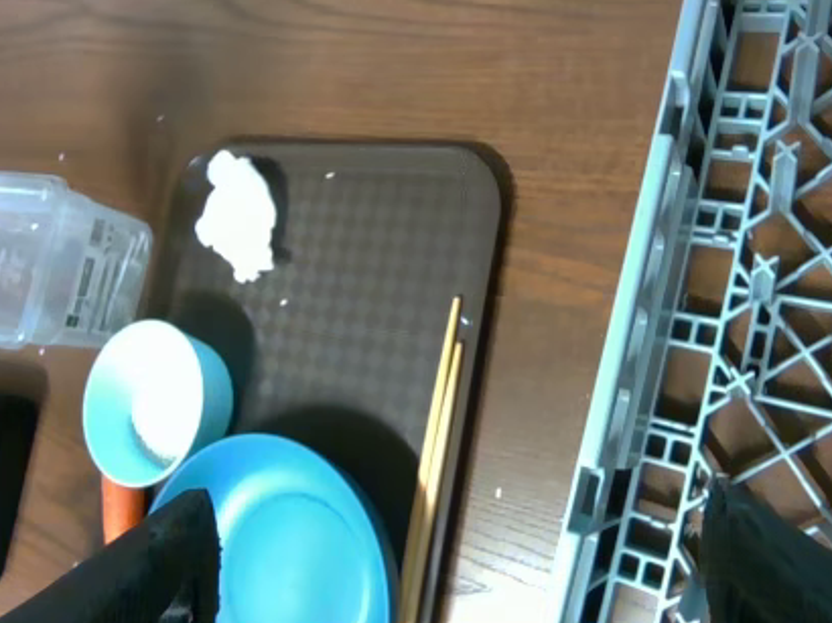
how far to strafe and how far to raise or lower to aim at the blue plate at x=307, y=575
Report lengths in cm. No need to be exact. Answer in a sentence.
You'd go 11 cm to the left and 28 cm down.

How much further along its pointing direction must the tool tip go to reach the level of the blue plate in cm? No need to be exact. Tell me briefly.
Estimated 26 cm.

